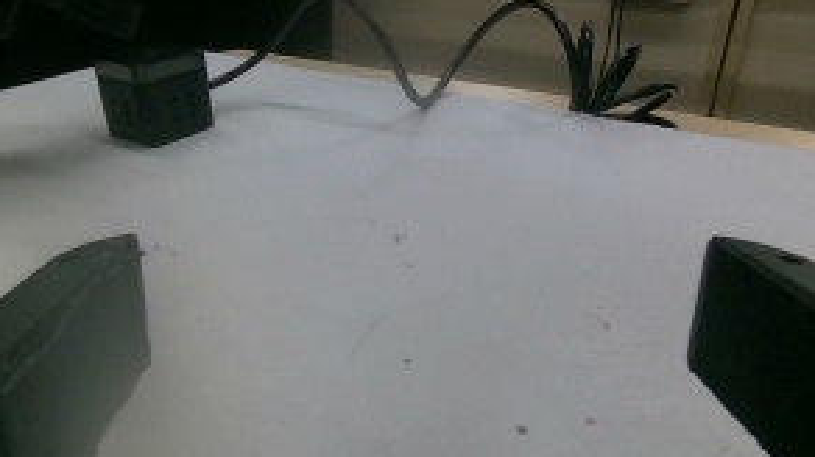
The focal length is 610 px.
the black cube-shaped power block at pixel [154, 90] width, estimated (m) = 0.073
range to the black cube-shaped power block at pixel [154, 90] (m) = 0.399
